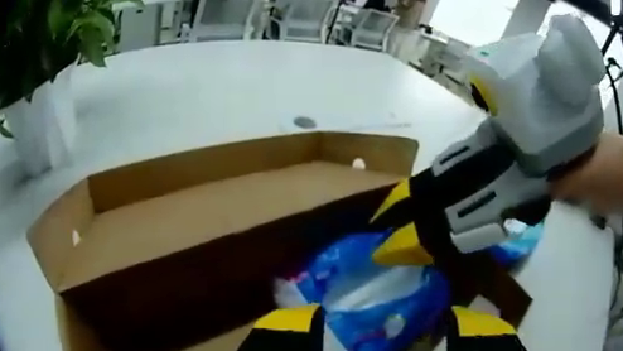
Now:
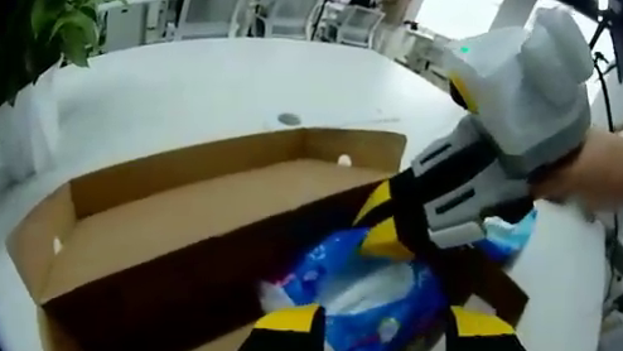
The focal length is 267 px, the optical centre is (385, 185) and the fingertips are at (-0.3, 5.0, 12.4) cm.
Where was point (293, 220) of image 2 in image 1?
[305, 222]
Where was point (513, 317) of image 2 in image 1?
[516, 318]
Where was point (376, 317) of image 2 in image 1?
[382, 313]
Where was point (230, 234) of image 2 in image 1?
[248, 231]
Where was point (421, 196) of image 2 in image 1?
[442, 198]
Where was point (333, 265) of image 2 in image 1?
[347, 265]
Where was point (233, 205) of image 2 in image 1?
[251, 205]
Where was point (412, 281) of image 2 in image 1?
[419, 281]
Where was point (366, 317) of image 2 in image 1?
[373, 313]
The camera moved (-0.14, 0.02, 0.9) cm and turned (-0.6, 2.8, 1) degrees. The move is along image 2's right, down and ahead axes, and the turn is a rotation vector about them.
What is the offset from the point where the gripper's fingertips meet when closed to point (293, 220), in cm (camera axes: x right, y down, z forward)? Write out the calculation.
Same point in image 1: (305, 222)
Lens distortion: small
Without the rotation = (305, 222) rotated by (0.6, -2.8, -1) degrees = (291, 221)
Disparity in x = 291 - 293 = -2 px, too small to triangulate
Depth by eye ≈ 16.6 cm
Right of the camera ≈ -6.0 cm
Down from the camera ≈ 2.3 cm
Offset = (right, down, depth) - fingertips = (-6.0, 2.3, 16.6) - (-0.3, 5.0, 12.4) = (-5.7, -2.7, 4.2) cm
Between the fingers? no
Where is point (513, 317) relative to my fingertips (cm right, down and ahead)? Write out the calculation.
Same point in image 1: (516, 318)
Lens distortion: too large to triangulate
Depth by eye ≈ 16.6 cm
Right of the camera ≈ 9.6 cm
Down from the camera ≈ 9.9 cm
Offset = (right, down, depth) - fingertips = (9.6, 9.9, 16.6) - (-0.3, 5.0, 12.4) = (9.9, 4.9, 4.2) cm
Between the fingers? no
